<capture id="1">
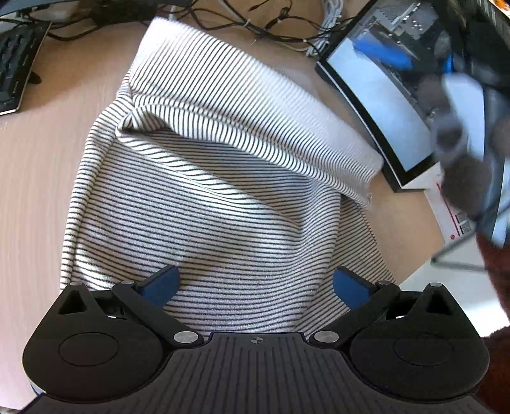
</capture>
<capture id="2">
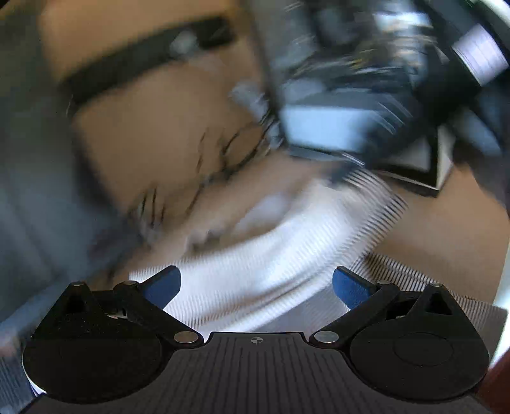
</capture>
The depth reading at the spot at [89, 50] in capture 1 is 0.20 m.
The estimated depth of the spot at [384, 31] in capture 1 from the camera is 0.32 m.
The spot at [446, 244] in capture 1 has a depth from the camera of 0.43 m.
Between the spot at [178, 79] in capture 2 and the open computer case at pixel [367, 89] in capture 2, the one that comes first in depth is the open computer case at pixel [367, 89] in capture 2.
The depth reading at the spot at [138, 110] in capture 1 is 0.16 m.
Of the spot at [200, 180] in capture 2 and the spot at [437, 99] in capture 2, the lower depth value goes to the spot at [437, 99] in capture 2.
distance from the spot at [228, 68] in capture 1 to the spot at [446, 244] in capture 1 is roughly 0.58 m
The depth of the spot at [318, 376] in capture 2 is 0.05 m.
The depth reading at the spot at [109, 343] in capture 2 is 0.05 m.
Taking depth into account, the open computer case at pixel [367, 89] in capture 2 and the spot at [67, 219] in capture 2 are 0.42 m apart.
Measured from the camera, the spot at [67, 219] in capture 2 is 0.22 m away.
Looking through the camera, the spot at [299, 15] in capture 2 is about 0.27 m away.
